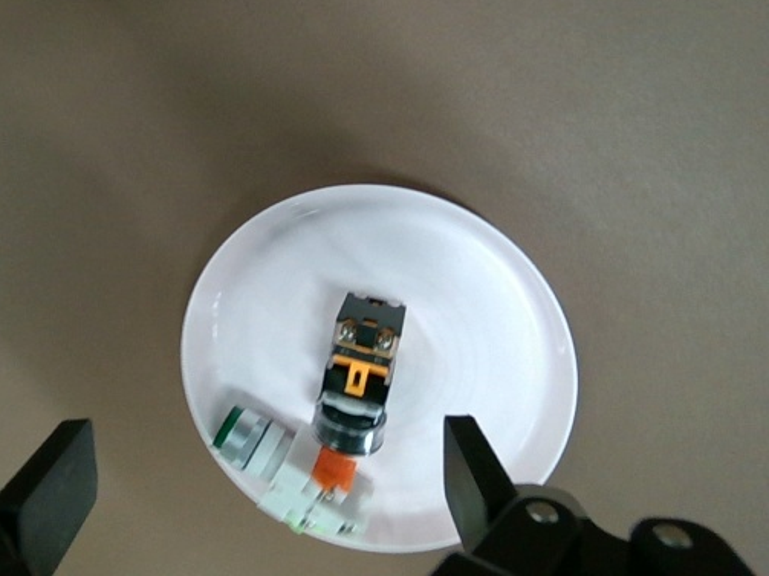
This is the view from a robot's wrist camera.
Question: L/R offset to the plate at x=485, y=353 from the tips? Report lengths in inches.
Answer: 3.7 in to the right

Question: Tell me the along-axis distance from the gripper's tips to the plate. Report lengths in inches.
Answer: Around 4.1 in

